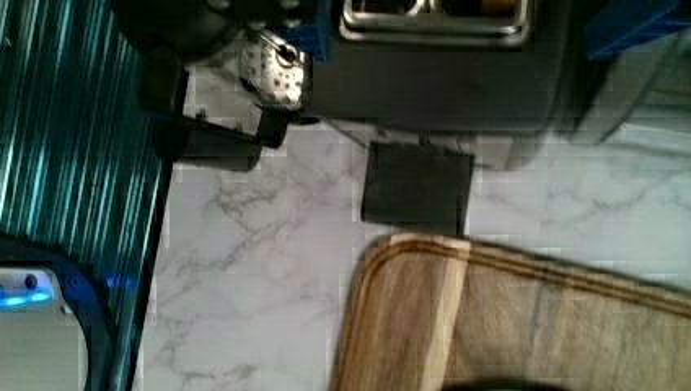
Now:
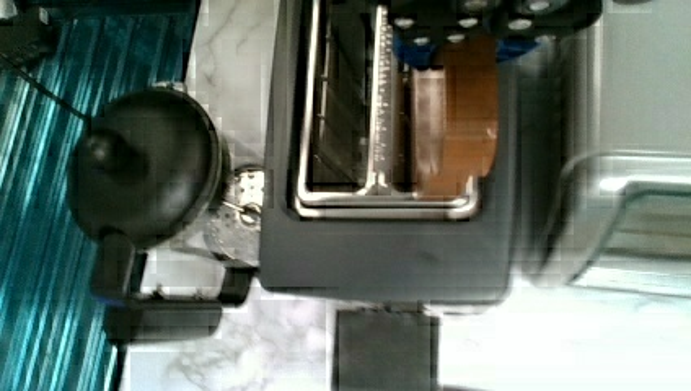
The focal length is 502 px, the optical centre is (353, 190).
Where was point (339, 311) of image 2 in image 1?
[376, 145]
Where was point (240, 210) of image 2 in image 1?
[276, 49]
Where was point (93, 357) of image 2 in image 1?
[137, 190]
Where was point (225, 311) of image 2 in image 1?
[262, 154]
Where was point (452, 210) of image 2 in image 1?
[503, 39]
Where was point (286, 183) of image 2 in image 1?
[331, 3]
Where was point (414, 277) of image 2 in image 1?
[456, 106]
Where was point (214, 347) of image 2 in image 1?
[251, 188]
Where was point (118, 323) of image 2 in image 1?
[165, 140]
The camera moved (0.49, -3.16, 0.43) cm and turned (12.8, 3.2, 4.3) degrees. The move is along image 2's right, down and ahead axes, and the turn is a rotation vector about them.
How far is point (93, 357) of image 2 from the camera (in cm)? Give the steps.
In image 1: (137, 190)
Lens distortion: small
With the camera's turn undone = (137, 190) rotated by (-12.8, -3.2, -4.3) degrees = (101, 324)
Shift in y = 324 − 357 = -33 px
Pixels from centre = 324 − 190 = 134 px
Depth = (focal length × move down − pixels from centre × move ahead) ÷ shift = (502 × (-3.16) − 134 × 0.43) ÷ (-33) = (-1586.32 − 57.62) ÷ (-33) = -1643.94 ÷ (-33) = 49.8 cm
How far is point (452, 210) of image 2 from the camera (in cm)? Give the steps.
In image 1: (503, 39)
Lens distortion: small
With the camera's turn undone = (503, 39) rotated by (-12.8, -3.2, -4.3) degrees = (460, 148)
Shift in y = 148 − 210 = -62 px
Pixels from centre = 148 − 190 = -42 px
Depth = (focal length × move down − pixels from centre × move ahead) ÷ shift = (502 × (-3.16) − (-42) × 0.43) ÷ (-62) = (-1586.32 − (-18.06)) ÷ (-62) = -1568.26 ÷ (-62) = 25.3 cm
